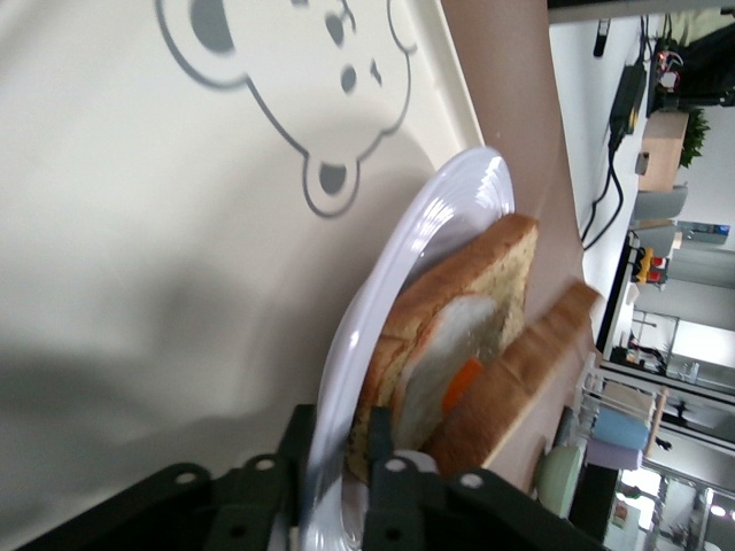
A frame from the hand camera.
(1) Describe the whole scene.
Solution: The view is turned sideways, with a black gripper at the bottom by the rim of a white plate that holds a bread sandwich with a white and orange filling that looks like egg. Next to it is a cream-coloured tray with a grey cartoon animal face, on a brown surface. The background is a bright indoor room with a white table, black cables, a green plant and assorted furniture.
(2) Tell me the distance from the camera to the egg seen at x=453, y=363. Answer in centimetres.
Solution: 20.3 centimetres.
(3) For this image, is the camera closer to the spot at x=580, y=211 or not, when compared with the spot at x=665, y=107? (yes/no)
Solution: Yes.
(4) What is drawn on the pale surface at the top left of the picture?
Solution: A cartoon animal face, like a bear
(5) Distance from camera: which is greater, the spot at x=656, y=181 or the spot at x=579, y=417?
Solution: The spot at x=656, y=181.
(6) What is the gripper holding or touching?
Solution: The rim of a white plate
